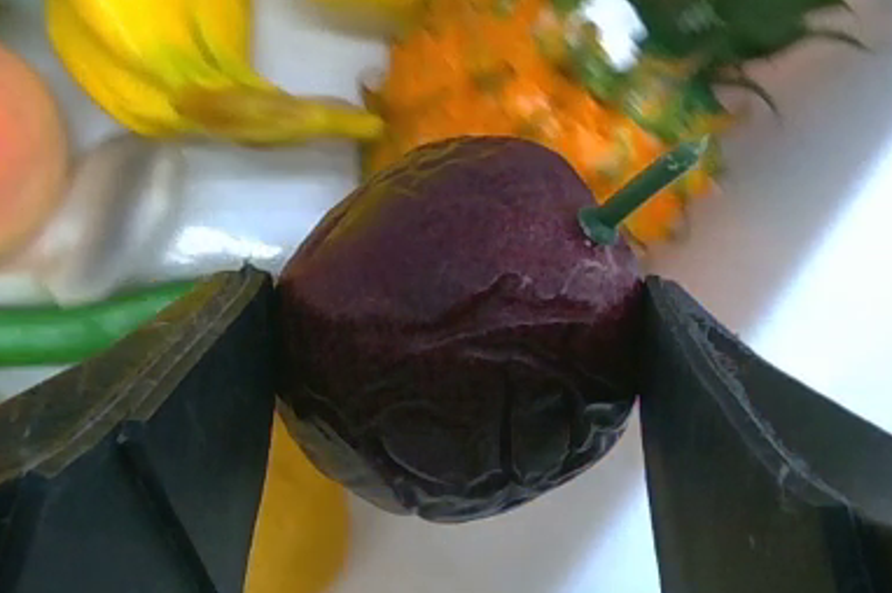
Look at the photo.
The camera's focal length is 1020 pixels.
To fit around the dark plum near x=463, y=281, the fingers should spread 5cm.
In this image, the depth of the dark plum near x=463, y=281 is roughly 13cm.
